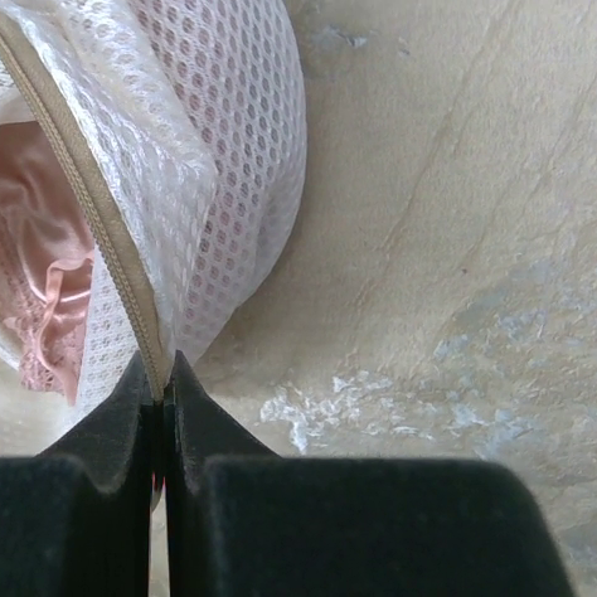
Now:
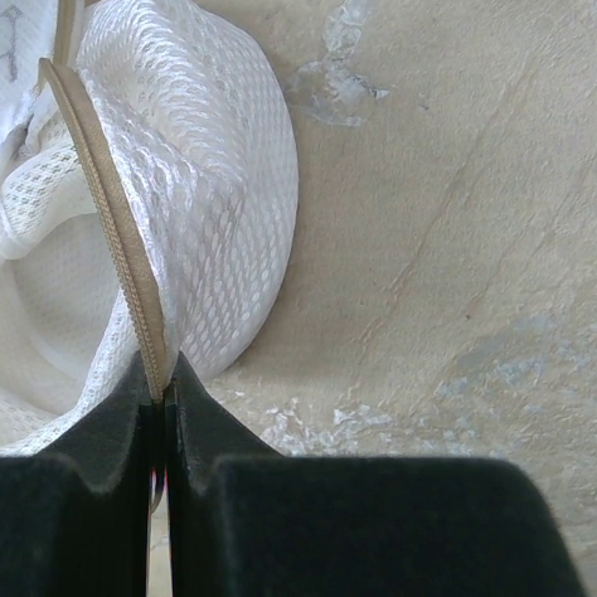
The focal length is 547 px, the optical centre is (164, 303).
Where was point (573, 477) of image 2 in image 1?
[584, 432]
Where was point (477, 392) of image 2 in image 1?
[479, 349]
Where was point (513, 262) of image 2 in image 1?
[508, 209]
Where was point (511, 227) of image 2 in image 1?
[504, 172]
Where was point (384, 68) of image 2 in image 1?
[361, 15]
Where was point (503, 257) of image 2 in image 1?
[497, 205]
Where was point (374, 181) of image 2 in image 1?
[358, 136]
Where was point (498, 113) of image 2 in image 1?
[483, 51]
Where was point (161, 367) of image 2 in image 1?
on the gripper
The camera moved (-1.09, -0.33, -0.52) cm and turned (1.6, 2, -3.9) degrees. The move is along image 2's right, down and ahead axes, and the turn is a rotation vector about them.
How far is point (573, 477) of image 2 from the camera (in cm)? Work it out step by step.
In image 1: (584, 432)
Lens distortion: too large to triangulate
Estimated depth ≈ 15.6 cm
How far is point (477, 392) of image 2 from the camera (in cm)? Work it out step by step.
In image 1: (479, 349)
Lens distortion: small
Corrected for the turn = (479, 349) rotated by (-1.6, -2, 3.9) degrees = (451, 384)
Disparity in x = 451 - 477 = -26 px
Pixels from centre = 451 - 164 = 287 px
Depth = (focal length * move right - pixels from centre * move ahead) / disparity = (547 * (-1.09) - 287 * (-0.52)) / (-26) = (-596.23 - (-149.24)) / (-26) = -446.99 / (-26) = 17.2 cm
